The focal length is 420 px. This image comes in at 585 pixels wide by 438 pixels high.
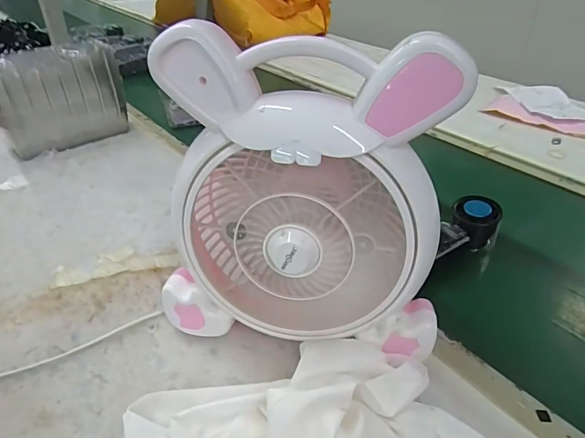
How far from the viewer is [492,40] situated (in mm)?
1925

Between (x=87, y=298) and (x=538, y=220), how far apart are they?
0.71 metres

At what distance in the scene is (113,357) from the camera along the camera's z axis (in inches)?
15.28

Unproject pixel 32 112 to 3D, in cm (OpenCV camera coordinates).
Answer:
(-42.1, -17.2, 68.4)

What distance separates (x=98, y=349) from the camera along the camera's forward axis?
392mm

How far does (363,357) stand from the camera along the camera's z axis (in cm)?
35.6

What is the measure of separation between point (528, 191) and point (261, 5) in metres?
1.06

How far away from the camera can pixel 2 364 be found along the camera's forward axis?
1.211 ft

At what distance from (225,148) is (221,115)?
25 mm

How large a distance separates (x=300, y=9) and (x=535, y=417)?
1.49 m

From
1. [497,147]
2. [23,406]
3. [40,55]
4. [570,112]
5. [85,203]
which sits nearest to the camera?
[23,406]

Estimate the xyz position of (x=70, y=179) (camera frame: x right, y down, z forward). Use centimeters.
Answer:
(-35.1, -6.3, 66.6)

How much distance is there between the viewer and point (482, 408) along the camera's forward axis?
1.144ft

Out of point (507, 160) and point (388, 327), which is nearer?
point (388, 327)

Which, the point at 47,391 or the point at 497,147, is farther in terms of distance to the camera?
the point at 497,147

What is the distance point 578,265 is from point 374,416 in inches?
22.05

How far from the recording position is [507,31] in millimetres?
1893

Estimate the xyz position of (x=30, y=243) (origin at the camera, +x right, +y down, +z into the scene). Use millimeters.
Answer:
(-331, 31, 535)

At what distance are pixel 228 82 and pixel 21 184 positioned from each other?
0.51 m

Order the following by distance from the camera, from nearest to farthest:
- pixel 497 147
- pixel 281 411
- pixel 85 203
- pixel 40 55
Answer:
1. pixel 281 411
2. pixel 85 203
3. pixel 40 55
4. pixel 497 147

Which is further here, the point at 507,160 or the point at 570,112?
the point at 570,112

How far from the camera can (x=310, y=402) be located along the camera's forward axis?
0.973 ft

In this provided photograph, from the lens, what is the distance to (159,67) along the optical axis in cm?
30.1
